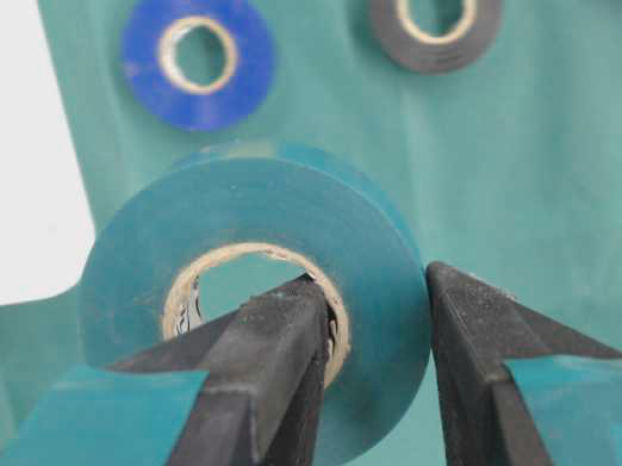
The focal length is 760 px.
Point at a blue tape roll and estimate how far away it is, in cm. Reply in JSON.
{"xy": [210, 5], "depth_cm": 37.4}
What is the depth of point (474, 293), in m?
0.139
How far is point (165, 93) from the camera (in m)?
0.383
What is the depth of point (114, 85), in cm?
39.8
